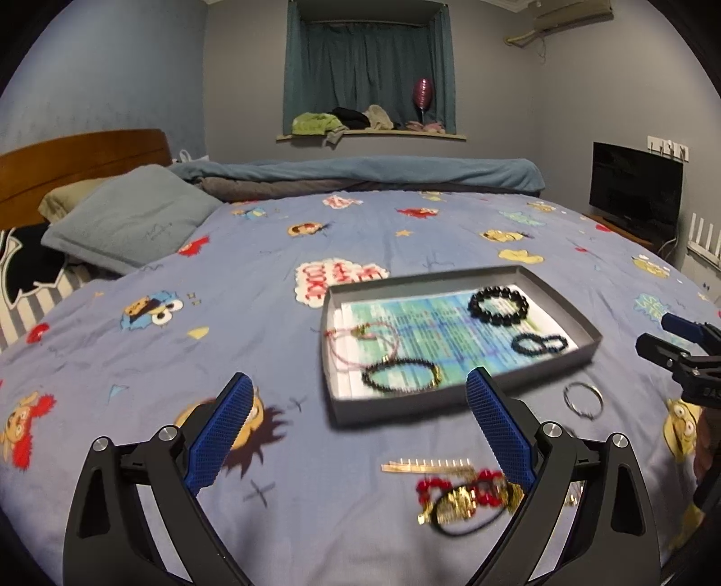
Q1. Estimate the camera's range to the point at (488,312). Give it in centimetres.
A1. Somewhere near 31.4 centimetres.

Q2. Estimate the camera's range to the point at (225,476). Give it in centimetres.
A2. Somewhere near 15.3 centimetres.

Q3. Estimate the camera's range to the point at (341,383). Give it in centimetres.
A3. Somewhere near 25.2 centimetres.

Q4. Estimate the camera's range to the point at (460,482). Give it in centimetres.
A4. Somewhere near 15.5 centimetres.

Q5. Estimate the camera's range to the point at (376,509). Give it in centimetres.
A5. Somewhere near 14.3 centimetres.

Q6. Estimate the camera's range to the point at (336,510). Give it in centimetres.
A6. Somewhere near 14.2 centimetres.

